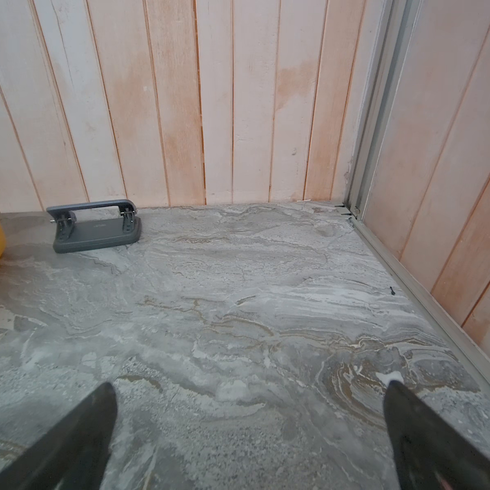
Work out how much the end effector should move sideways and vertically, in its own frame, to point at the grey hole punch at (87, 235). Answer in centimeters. Left by 22.5cm / down by 6.8cm
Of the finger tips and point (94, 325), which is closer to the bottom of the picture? The finger tips
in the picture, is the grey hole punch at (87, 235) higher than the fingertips Yes
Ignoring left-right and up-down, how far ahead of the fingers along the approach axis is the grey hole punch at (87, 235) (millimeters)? About 266mm
